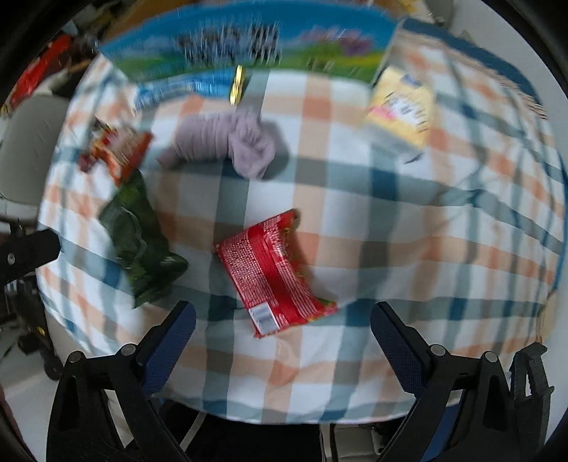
Input: distance camera the surface at (169, 213)
Answer in inches. Format: JSON
Output: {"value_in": 8.7}
Input: Let me know whether the surface at (160, 112) is farther from the camera than 7 inches. Format: JSON
Output: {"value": true}
Input: the depth at the surface at (450, 144)? Answer in inches. Format: JSON
Output: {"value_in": 8.0}
